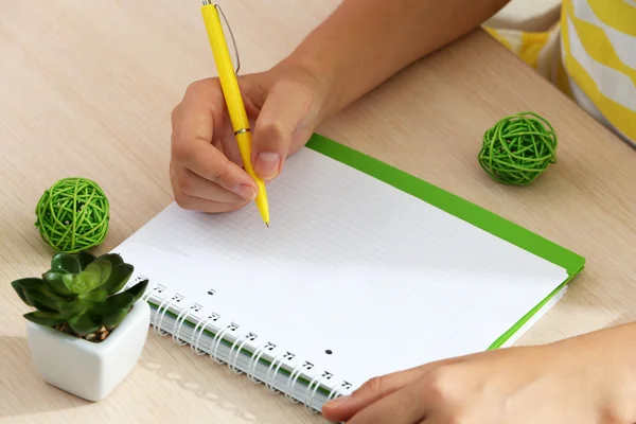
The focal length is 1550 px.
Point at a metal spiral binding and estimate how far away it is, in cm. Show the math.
Location: (237, 350)
Edge pixels: (136, 280), (337, 396)
Span in pixels = sqrt((337 - 136)^2 + (396 - 280)^2) = 232 px
Physical span: about 12.9 cm
Depth = focal length * physical span / span in pixels = 1550 * 12.9 / 232 = 86.2 cm
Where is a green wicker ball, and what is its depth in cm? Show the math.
Location: (518, 148)
Edge pixels: (483, 169), (553, 128)
Span in pixels = sqrt((553 - 483)^2 + (169 - 128)^2) = 81 px
Physical span: about 5.0 cm
Depth = focal length * physical span / span in pixels = 1550 * 5.0 / 81 = 95.7 cm
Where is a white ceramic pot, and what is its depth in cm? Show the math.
Location: (90, 356)
Edge pixels: (37, 368), (145, 340)
Span in pixels = sqrt((145 - 37)^2 + (368 - 340)^2) = 112 px
Physical span: about 5.9 cm
Depth = focal length * physical span / span in pixels = 1550 * 5.9 / 112 = 81.7 cm
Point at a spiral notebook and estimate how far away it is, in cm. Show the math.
Location: (342, 278)
Edge pixels: (133, 281), (581, 268)
Span in pixels = sqrt((581 - 133)^2 + (281 - 268)^2) = 448 px
Physical span: about 26.1 cm
Depth = focal length * physical span / span in pixels = 1550 * 26.1 / 448 = 90.3 cm
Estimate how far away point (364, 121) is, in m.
1.026
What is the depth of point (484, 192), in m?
0.975
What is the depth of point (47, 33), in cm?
107.5
